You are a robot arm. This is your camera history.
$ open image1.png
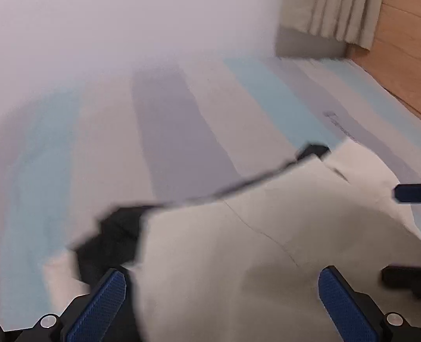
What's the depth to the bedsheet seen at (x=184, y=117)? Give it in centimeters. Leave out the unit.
53.9
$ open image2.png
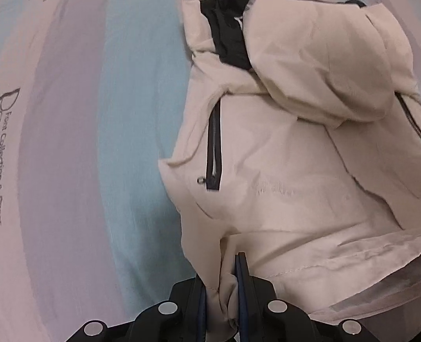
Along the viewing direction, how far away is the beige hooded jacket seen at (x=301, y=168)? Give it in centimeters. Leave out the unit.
29.8
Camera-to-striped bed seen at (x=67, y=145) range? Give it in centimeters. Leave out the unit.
29.9
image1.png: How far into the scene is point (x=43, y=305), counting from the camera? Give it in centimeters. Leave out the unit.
22.4
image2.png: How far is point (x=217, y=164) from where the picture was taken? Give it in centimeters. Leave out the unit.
28.7
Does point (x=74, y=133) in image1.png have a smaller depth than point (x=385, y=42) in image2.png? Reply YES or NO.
NO
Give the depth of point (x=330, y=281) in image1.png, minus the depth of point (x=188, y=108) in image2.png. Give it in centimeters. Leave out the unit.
-21.8
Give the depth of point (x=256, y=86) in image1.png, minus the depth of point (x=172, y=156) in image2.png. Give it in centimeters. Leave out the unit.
36.2
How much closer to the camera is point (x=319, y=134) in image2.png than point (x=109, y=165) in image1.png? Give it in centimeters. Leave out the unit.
11.7
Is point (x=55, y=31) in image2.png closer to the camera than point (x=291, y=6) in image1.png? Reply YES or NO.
YES
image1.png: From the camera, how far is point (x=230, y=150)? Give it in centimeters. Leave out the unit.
47.2
